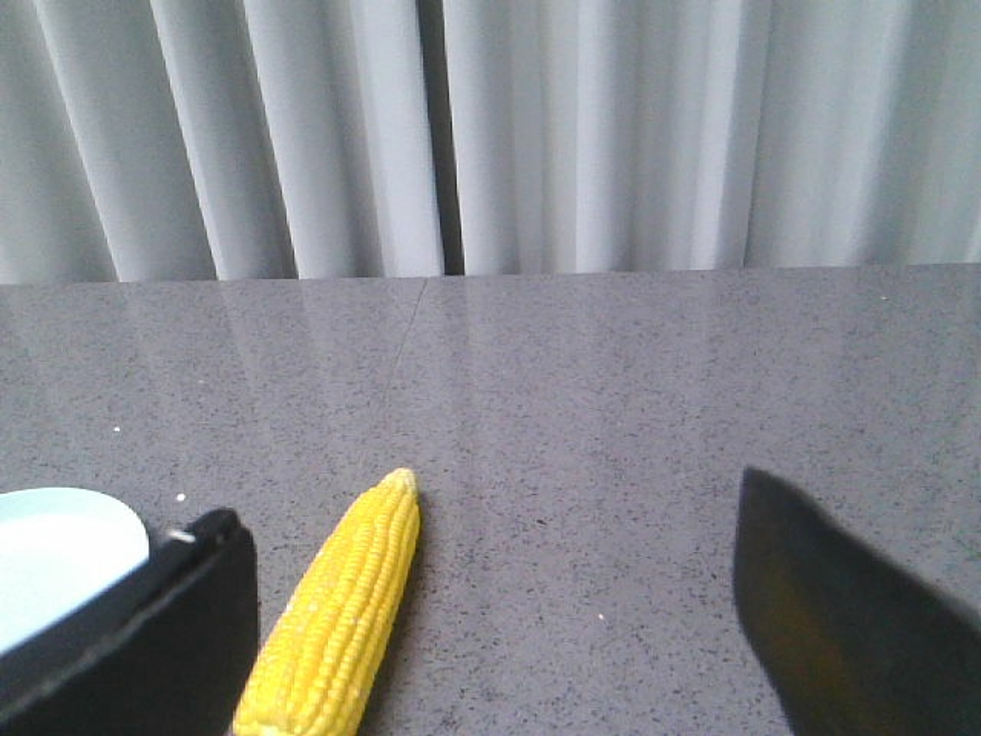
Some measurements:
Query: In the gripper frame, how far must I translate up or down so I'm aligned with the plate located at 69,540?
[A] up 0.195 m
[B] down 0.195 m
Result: B
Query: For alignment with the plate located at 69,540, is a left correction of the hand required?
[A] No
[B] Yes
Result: B
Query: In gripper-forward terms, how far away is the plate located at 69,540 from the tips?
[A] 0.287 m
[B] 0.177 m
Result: A
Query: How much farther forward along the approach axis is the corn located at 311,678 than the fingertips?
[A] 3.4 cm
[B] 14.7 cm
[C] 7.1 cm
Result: B
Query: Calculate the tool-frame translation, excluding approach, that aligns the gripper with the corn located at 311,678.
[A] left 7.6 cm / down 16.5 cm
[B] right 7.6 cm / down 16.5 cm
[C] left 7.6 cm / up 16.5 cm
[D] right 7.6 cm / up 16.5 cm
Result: A
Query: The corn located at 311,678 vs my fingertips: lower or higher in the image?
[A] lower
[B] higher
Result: A
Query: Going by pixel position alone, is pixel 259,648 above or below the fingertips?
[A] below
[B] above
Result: A
